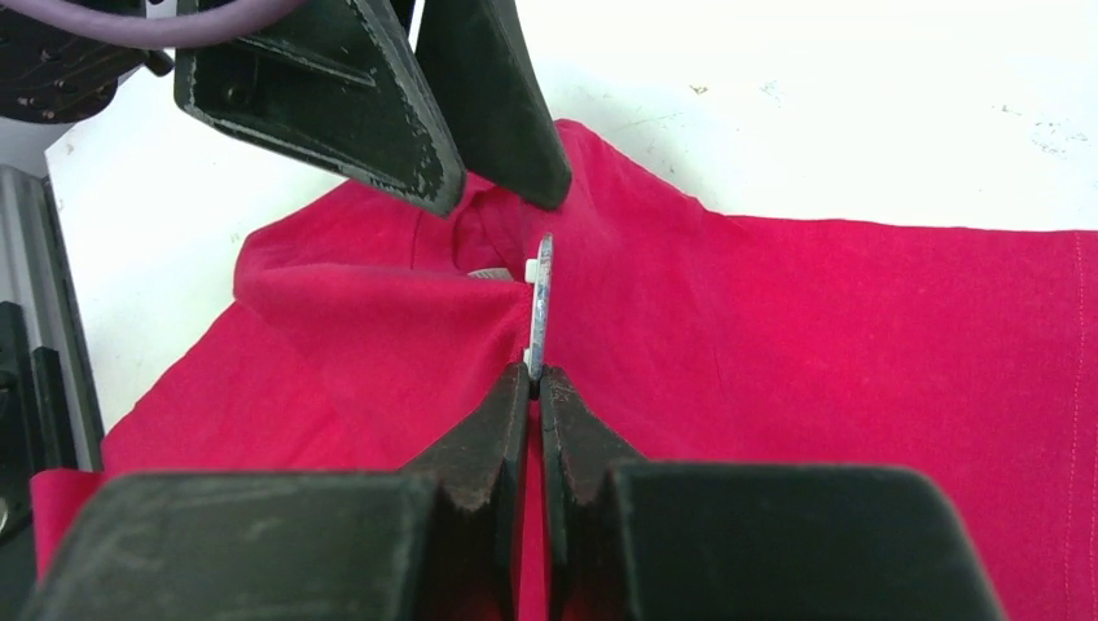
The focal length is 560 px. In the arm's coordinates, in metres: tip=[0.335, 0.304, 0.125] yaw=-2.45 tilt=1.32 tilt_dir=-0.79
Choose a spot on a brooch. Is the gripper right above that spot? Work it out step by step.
Brooch: at (540, 304)
Going straight down, the gripper lands at: (622, 454)
Gap right in the image ≈ 0.008 m (as if seen from straight overhead; perspective puts the point's pixel left of the landing spot)
Gap up in the image ≈ 0.011 m
Image right, in the arm's axes = (cos(yaw), sin(yaw)) = (cos(-2.45), sin(-2.45)) = (-0.770, -0.638)
Image up, in the arm's axes = (-sin(yaw), cos(yaw)) = (0.638, -0.770)
Move = gap right × image right + gap up × image up = 0.008 × (-0.770, -0.638) + 0.011 × (0.638, -0.770) = (0.001, -0.014) m
Goal = tip + move = (0.335, 0.304) + (0.001, -0.014) = (0.336, 0.290) m
Length of the move = √(0.001² + (-0.014)²) = 0.014 m
Lined up (within 0.02 m)? 0.014 < 0.02, so yes
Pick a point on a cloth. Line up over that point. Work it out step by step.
Cloth: at (803, 337)
Going straight down, the gripper lands at: (622, 454)
Gap right in the image ≈ 0.082 m
Gap up in the image ≈ 0.044 m
Image right, in the arm's axes = (cos(yaw), sin(yaw)) = (cos(-2.45), sin(-2.45)) = (-0.770, -0.638)
Image up, in the arm's axes = (-sin(yaw), cos(yaw)) = (0.638, -0.770)
Move = gap right × image right + gap up × image up = 0.082 × (-0.770, -0.638) + 0.044 × (0.638, -0.770) = (-0.035, -0.086) m
Goal = tip + move = (0.335, 0.304) + (-0.035, -0.086) = (0.300, 0.218) m
Length of the move = √((-0.035)² + (-0.086)²) = 0.093 m
Already lined up (within 0.02 m)? 0.093 ≥ 0.02, so no
